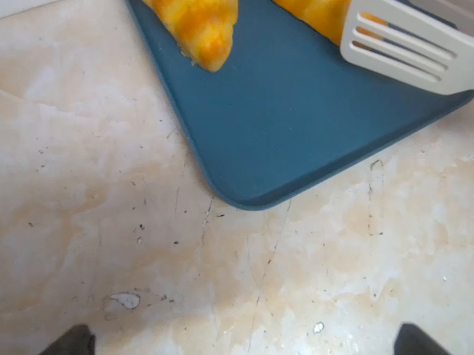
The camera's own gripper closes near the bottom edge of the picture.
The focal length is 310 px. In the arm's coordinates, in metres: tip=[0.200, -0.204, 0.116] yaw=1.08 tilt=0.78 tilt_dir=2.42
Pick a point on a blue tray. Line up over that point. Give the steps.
Blue tray: pixel (290, 115)
Going straight down, the gripper lands at: (201, 305)
Error right in the picture ≈ 0.063 m
Error up in the picture ≈ 0.124 m
Picture right, in the arm's axes = (cos(yaw), sin(yaw)) = (cos(1.08), sin(1.08)) = (0.471, 0.882)
Picture up, in the arm's axes = (-sin(yaw), cos(yaw)) = (-0.882, 0.471)
Move = error right × picture right + error up × picture up = 0.063 × (0.471, 0.882) + 0.124 × (-0.882, 0.471) = (-0.080, 0.114) m
New position = tip + move = (0.200, -0.204) + (-0.080, 0.114) = (0.120, -0.090) m
Length of the move = √((-0.080)² + 0.114²) = 0.139 m
Lined up before the move (within 0.02 m)? 0.139 ≥ 0.02, so no
